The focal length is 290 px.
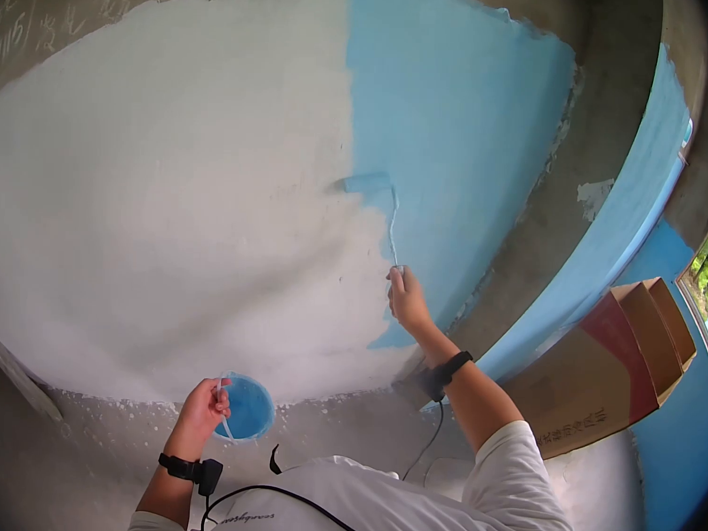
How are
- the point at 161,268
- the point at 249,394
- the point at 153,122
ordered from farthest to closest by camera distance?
the point at 249,394, the point at 161,268, the point at 153,122

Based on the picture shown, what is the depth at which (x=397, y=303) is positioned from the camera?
512 mm

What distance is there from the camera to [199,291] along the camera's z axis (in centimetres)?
66.2

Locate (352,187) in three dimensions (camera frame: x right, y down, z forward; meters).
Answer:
(-0.001, -0.155, 0.564)

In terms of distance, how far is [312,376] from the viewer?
124.7cm

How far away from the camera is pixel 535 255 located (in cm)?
68.5

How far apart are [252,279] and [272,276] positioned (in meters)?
0.049

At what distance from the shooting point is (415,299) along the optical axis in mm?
509

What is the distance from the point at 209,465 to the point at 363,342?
0.764 metres

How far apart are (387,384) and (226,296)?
3.854ft

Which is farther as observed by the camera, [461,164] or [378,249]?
[378,249]

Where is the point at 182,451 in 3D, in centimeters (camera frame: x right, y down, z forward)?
(-26.7, 30.5, 33.4)

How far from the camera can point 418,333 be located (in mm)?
485

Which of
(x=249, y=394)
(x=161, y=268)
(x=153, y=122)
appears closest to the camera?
(x=153, y=122)

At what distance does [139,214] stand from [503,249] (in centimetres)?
96.3

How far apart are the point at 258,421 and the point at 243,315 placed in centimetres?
31.4

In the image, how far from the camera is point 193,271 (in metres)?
0.603

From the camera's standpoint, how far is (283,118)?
16.59 inches

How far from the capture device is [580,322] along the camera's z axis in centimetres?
111.8

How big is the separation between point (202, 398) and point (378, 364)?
3.195 ft

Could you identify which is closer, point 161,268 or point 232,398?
point 161,268

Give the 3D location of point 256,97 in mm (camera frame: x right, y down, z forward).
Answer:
(-150, -261, 381)
